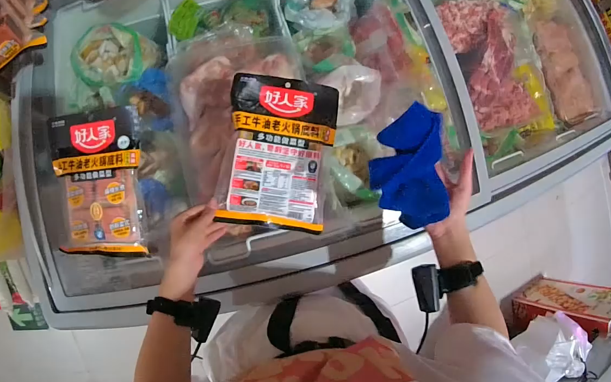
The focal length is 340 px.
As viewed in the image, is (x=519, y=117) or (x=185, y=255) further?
(x=519, y=117)

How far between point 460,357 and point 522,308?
5.272 feet

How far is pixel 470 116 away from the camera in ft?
2.036

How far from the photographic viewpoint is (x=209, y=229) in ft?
1.715

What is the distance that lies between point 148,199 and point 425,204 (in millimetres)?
538

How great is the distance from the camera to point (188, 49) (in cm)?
66.5

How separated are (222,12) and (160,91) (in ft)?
0.944

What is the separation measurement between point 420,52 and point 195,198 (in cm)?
64.7

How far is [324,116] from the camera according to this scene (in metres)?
0.556

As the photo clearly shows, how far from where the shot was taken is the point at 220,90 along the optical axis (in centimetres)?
67.2

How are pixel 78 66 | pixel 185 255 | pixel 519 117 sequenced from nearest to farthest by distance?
pixel 185 255, pixel 78 66, pixel 519 117

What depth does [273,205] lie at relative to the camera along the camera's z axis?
1.750ft

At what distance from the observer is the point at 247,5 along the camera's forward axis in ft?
2.522

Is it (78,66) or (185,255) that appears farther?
(78,66)

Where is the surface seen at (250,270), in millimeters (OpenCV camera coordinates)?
(-93, 139, 562)

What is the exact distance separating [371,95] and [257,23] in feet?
1.151

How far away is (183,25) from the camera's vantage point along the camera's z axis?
74.6cm

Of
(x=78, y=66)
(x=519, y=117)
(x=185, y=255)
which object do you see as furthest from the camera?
(x=519, y=117)

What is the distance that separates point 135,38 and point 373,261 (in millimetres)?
693

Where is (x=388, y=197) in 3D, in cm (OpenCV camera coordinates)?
(10.8, 1.0, 43.0)

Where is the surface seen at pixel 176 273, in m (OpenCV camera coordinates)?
(-0.177, 0.119, 0.433)

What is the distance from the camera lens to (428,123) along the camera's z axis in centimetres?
41.8
